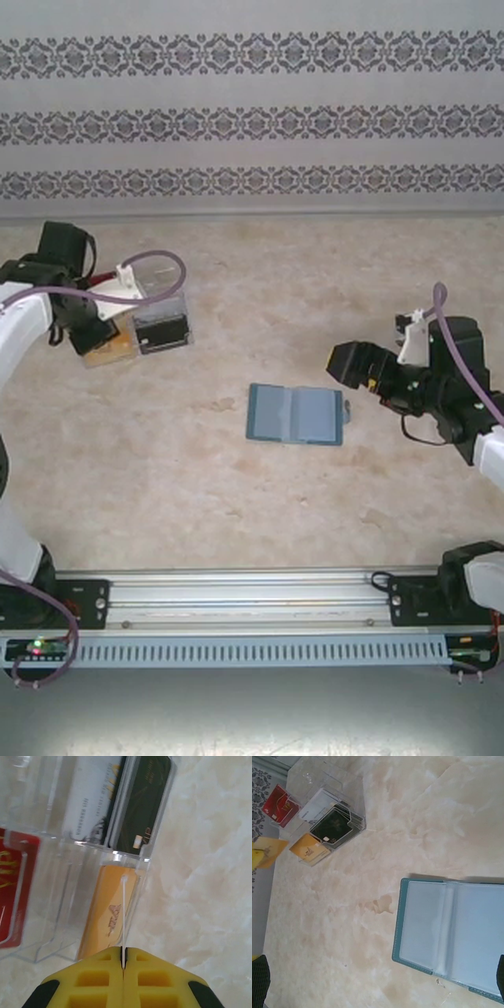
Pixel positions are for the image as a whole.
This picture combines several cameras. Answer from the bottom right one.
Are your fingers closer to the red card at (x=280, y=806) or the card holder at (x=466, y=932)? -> the card holder
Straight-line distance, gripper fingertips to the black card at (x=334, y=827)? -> 0.345 m
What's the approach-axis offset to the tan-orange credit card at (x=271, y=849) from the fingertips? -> 0.320 m
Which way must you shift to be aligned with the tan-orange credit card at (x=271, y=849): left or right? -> left
